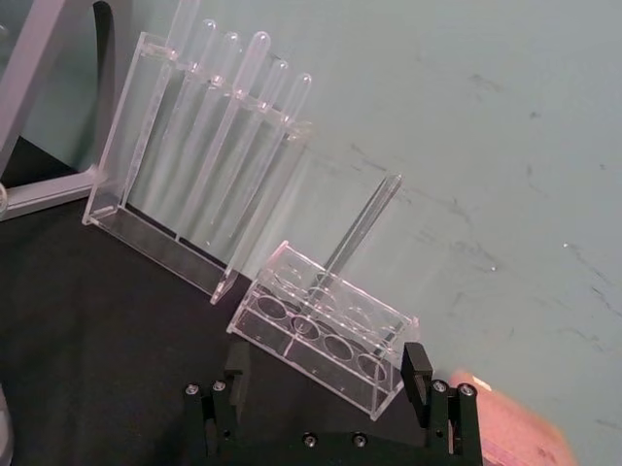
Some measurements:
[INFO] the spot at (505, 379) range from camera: 39.4 cm
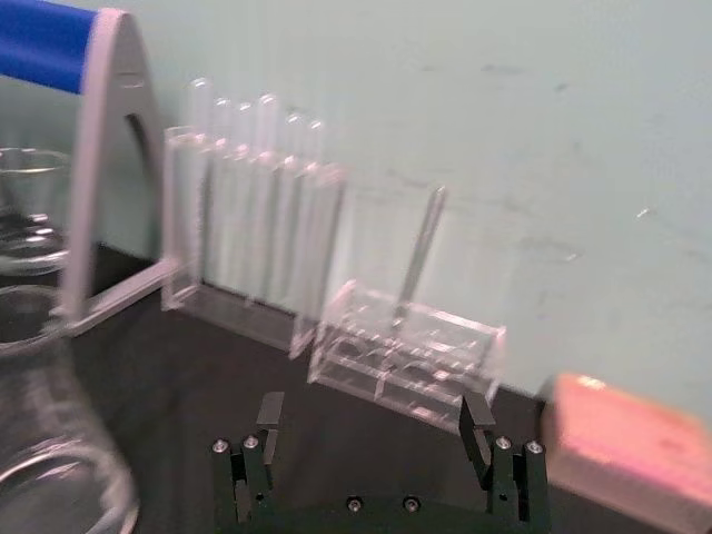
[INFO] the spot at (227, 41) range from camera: 41.1 cm
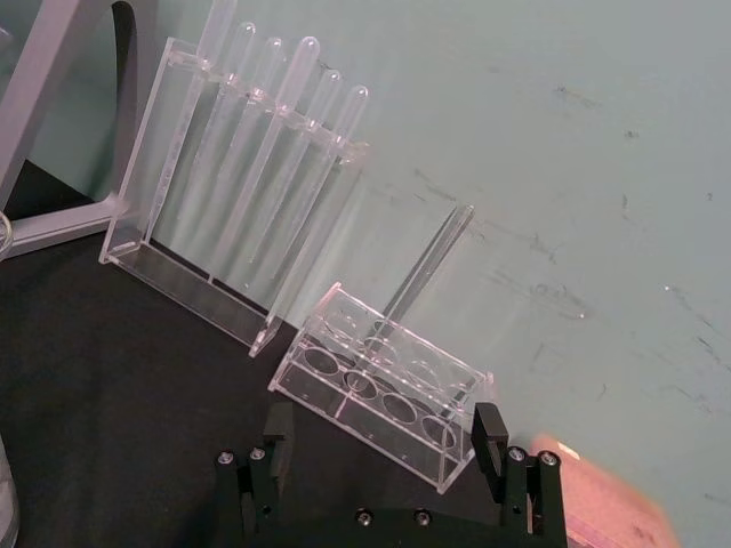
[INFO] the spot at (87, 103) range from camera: 41.2 cm
